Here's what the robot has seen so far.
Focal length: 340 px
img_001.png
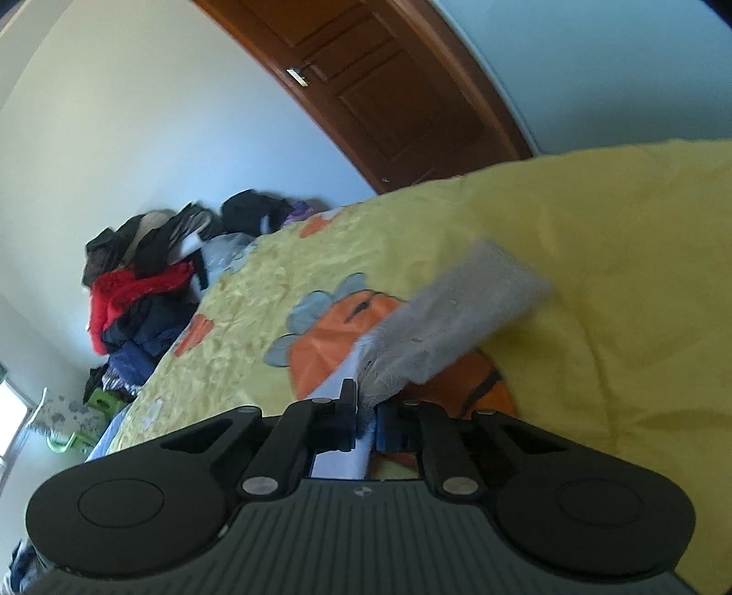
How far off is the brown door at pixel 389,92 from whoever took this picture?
1.60 m.
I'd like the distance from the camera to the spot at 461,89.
1.63 m.
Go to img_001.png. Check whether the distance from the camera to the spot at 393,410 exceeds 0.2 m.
No.
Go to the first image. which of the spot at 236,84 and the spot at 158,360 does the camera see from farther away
The spot at 236,84.
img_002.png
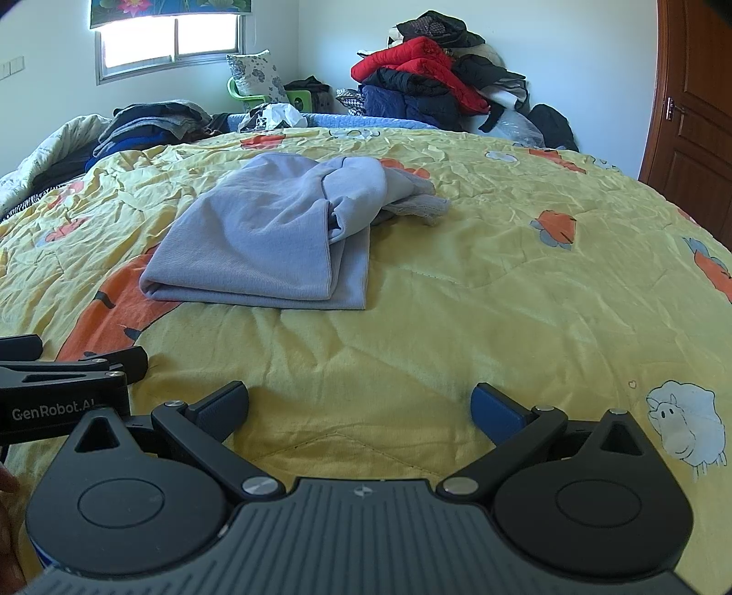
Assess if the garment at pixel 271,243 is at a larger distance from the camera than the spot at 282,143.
No.
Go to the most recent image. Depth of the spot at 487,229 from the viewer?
0.28 m.
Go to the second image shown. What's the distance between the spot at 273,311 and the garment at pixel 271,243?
0.05 m.
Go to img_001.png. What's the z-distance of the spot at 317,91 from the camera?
1.54 m.
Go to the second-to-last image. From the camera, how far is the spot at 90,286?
1.30 m.
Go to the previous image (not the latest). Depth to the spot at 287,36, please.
1.37 m.
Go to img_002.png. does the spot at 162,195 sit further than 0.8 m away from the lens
No.
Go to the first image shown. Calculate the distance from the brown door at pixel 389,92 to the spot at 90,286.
1.87 m.
